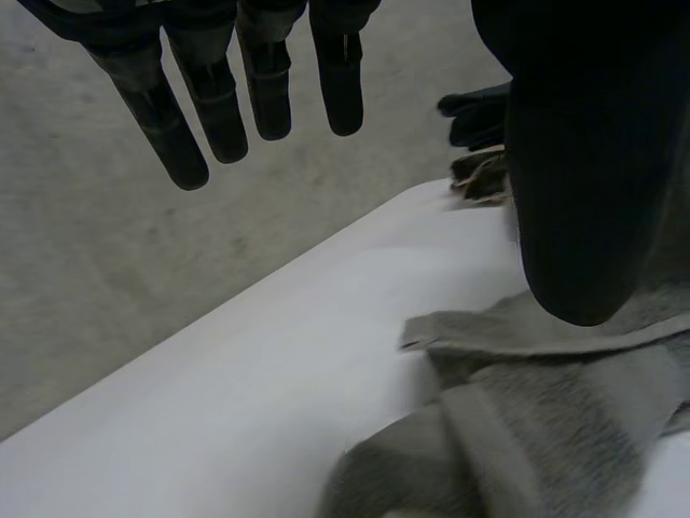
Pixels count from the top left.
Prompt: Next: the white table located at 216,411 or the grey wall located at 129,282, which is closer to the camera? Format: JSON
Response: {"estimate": "white table"}

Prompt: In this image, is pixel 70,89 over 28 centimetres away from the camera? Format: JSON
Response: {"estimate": true}

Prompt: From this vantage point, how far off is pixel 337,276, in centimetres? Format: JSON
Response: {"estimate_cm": 57}

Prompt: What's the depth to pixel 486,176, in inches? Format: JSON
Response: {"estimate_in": 23}

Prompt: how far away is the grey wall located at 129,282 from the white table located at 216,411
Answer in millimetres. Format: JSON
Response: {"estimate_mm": 337}

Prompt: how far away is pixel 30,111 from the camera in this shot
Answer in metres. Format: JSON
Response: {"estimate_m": 0.54}

